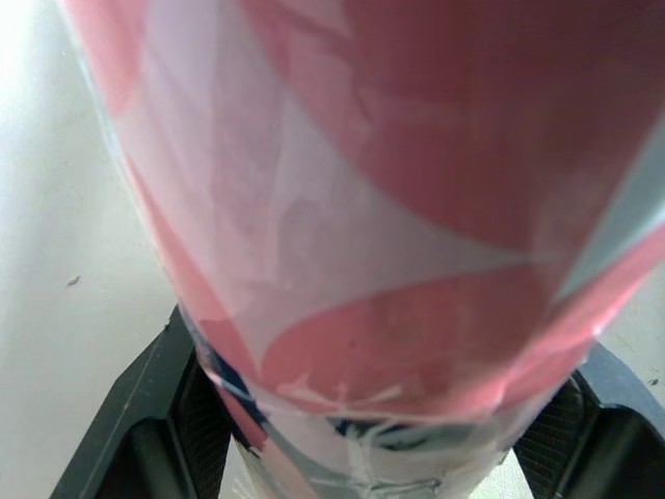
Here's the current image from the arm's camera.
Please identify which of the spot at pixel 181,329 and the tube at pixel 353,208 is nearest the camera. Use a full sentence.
Between the tube at pixel 353,208 and the spot at pixel 181,329, the nearer to the camera turns out to be the tube at pixel 353,208.
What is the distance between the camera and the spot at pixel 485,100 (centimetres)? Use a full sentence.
Measured from the camera, the spot at pixel 485,100 is 4.4 centimetres away.
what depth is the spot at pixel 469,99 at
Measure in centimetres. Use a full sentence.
The distance from the camera to the spot at pixel 469,99 is 4.4 centimetres.
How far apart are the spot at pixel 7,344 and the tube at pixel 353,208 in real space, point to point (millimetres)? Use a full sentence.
The direct distance between the spot at pixel 7,344 and the tube at pixel 353,208 works out to 137 millimetres.
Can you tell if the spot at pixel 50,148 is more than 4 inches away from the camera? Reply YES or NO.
YES
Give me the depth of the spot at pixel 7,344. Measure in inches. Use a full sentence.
In camera coordinates, the spot at pixel 7,344 has a depth of 5.0 inches.
